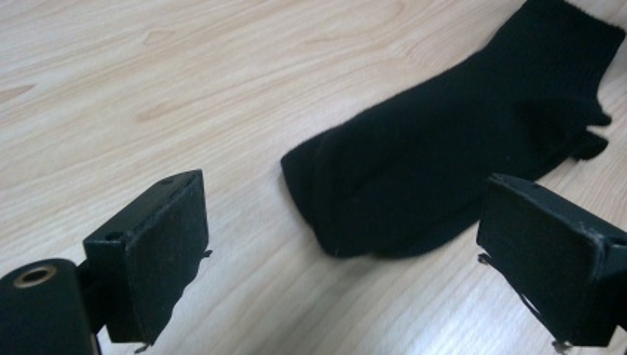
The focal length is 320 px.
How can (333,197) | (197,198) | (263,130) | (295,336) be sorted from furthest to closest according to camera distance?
(263,130), (333,197), (295,336), (197,198)

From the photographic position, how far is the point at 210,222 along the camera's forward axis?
0.148 m

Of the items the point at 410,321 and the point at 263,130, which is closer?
the point at 410,321

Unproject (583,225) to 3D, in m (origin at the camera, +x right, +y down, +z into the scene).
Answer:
(0.055, 0.010, 0.065)

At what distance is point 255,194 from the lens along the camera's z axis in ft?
0.518

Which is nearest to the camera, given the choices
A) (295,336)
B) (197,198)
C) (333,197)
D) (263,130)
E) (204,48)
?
(197,198)

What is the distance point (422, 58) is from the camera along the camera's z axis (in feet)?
0.737

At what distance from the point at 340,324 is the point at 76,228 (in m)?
0.122

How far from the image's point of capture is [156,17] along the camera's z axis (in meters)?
0.219

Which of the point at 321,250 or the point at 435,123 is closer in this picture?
the point at 321,250

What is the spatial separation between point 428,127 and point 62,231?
185mm

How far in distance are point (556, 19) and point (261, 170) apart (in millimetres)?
245

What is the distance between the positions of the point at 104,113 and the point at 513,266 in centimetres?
19.8

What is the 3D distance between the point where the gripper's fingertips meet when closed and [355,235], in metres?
0.039

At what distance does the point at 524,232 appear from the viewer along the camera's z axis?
0.078m

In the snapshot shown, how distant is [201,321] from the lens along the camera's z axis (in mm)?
127

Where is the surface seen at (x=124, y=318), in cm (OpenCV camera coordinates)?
(-3.9, 2.9, 6.5)

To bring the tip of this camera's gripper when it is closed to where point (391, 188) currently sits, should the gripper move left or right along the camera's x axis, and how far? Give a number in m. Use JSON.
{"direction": "right", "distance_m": 0.029}

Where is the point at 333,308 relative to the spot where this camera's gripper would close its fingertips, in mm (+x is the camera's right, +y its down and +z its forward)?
(-1, 47, 21)

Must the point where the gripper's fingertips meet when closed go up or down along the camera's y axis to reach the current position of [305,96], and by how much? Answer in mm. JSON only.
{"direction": "up", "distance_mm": 56}

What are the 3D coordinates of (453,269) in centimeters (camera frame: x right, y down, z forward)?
(6.5, 4.3, 14.9)

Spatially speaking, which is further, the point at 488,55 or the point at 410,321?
the point at 488,55

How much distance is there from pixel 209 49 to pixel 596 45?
27.0 centimetres

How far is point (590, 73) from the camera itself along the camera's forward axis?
217mm

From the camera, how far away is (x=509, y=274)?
84mm

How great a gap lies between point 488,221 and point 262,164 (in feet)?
0.357

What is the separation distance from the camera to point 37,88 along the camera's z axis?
0.177 meters
